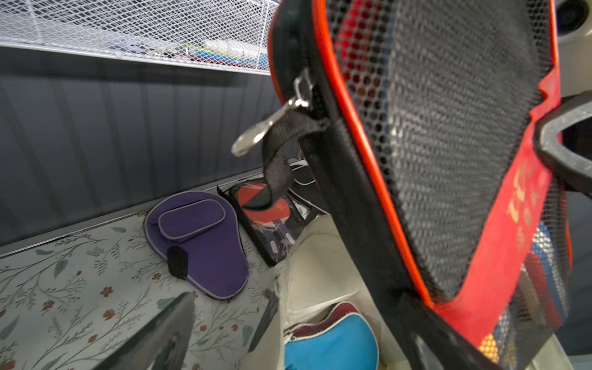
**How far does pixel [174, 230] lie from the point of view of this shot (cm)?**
46.2 cm

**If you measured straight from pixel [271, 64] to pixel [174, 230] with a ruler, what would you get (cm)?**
48.2 cm

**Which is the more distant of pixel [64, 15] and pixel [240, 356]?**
pixel [240, 356]

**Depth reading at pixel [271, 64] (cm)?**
8.2 cm

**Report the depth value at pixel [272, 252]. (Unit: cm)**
50.0 cm

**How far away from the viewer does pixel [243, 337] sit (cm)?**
38.6 cm

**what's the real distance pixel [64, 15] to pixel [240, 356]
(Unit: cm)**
49.1 cm

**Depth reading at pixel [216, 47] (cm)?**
33.7 cm

